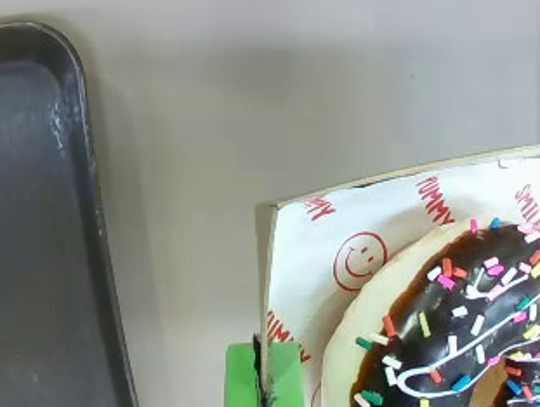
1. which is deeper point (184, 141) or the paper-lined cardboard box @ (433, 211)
point (184, 141)
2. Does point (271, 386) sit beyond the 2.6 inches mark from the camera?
yes
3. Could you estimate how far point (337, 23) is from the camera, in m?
0.327 metres
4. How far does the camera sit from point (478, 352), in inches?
6.3 inches
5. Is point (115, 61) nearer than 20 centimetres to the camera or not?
no
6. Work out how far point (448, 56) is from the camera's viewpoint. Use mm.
337 millimetres
